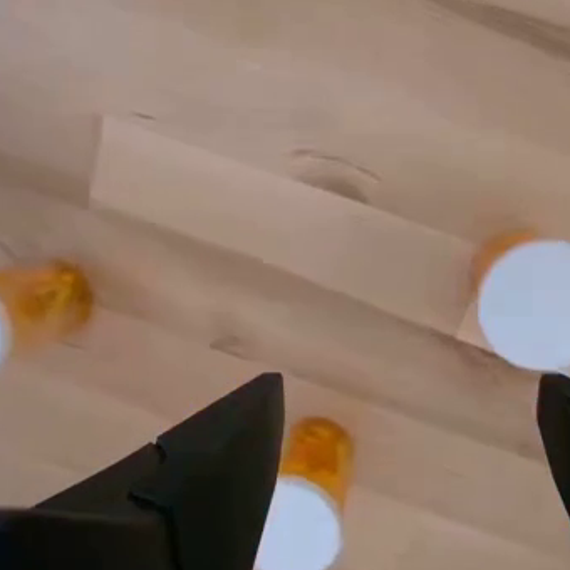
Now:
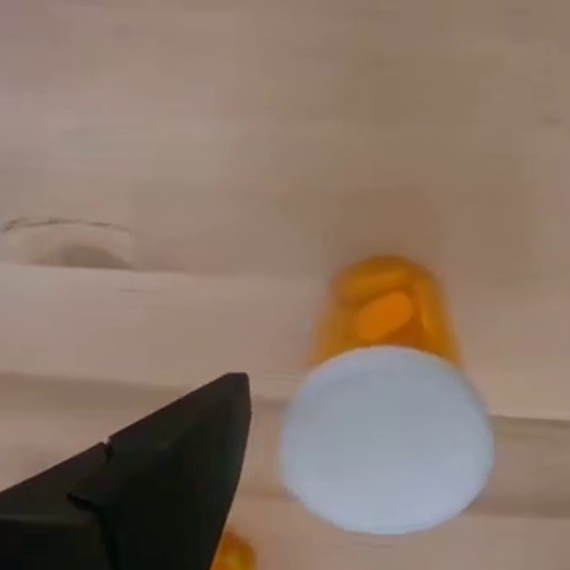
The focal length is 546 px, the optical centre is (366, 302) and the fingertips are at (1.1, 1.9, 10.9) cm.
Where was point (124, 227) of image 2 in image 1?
[377, 176]
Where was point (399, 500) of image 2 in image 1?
[548, 342]
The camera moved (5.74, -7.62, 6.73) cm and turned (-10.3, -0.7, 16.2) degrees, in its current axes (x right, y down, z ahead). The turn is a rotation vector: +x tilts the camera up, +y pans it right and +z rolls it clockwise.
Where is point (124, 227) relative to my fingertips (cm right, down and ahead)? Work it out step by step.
In image 1: (377, 176)
Lens distortion: small
Without the rotation = (377, 176) rotated by (10.3, 0.7, -16.2) degrees = (332, 69)
Parallax in x = 332 - 124 = 208 px
Pixels from centre = 332 - 366 = -34 px
Depth = (focal length * move right - pixels from centre * move ahead) / parallax = (546 * 5.74 - (-34) * 6.73) / 208 = (3134.04 - (-228.82)) / 208 = 3362.86 / 208 = 16.2 cm
Right of the camera = (x - centre x) * depth / focal length = (124 - 366) * 16.2 / 546 = -7.2 cm
Down from the camera = (y - centre y) * depth / focal length = (227 - 302) * 16.2 / 546 = -2.2 cm
Offset = (right, down, depth) - fingertips = (-7.2, -2.2, 16.2) - (1.1, 1.9, 10.9) = (-8.3, -4.1, 5.3) cm
Would the fingertips close on that exact spot? no
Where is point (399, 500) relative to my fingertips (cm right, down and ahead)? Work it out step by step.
In image 1: (548, 342)
Lens distortion: small
Without the rotation = (548, 342) rotated by (10.3, 0.7, -16.2) degrees = (548, 190)
Parallax in y = 190 - 500 = -310 px
Pixels from centre = 190 - 302 = -112 px
Depth = (focal length * move down - pixels from centre * move ahead) / parallax = (546 * (-7.62) - (-112) * 6.73) / (-310) = (-4160.52 - (-753.76)) / (-310) = -3406.76 / (-310) = 11.0 cm
Right of the camera = (x - centre x) * depth / focal length = (399 - 366) * 11.0 / 546 = 0.7 cm
Down from the camera = (y - centre y) * depth / focal length = (500 - 302) * 11.0 / 546 = 4.0 cm
Offset = (right, down, depth) - fingertips = (0.7, 4.0, 11.0) - (1.1, 1.9, 10.9) = (-0.4, 2.1, 0.1) cm
Would the fingertips close on that exact spot? no
